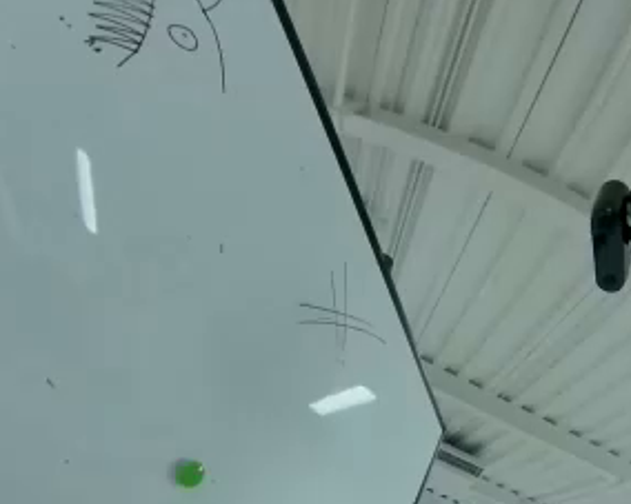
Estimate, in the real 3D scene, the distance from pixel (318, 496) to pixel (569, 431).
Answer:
288.2 centimetres
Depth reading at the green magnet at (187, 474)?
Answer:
30.8 centimetres
